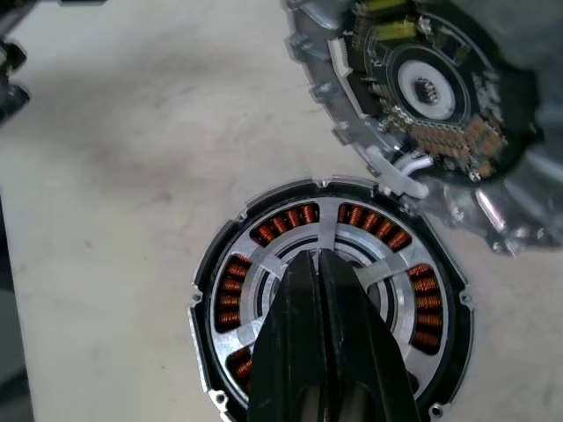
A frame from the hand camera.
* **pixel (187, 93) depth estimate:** 22 centimeters
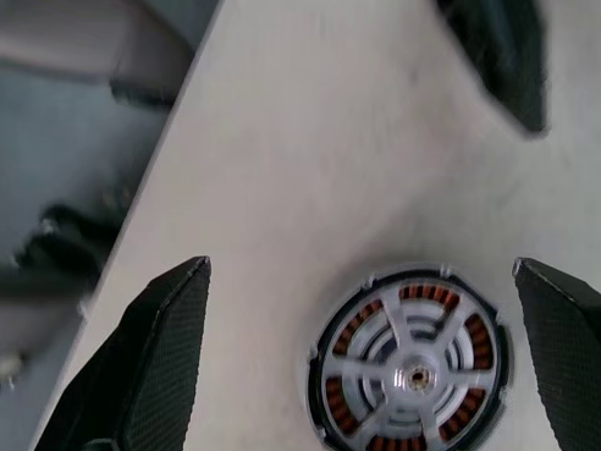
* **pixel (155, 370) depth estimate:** 7 centimeters
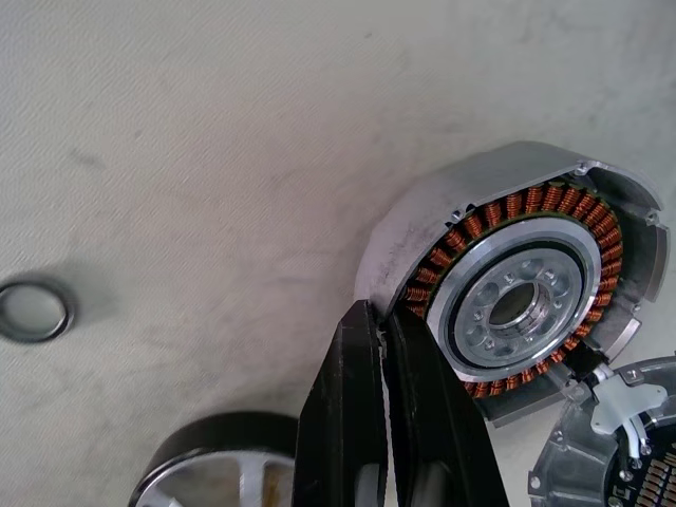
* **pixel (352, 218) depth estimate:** 13 centimeters
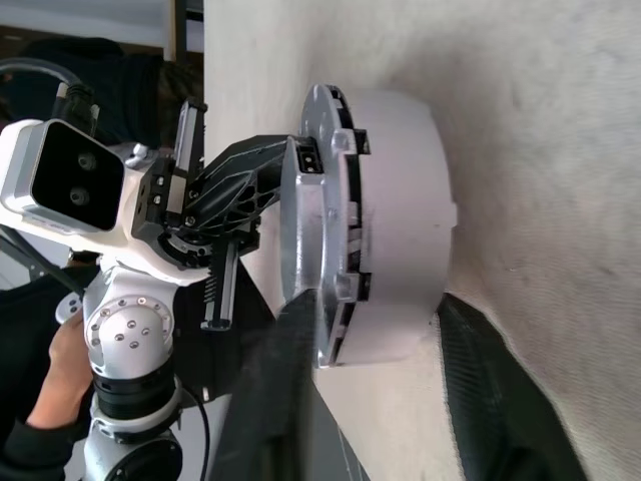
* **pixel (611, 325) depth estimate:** 8 centimeters
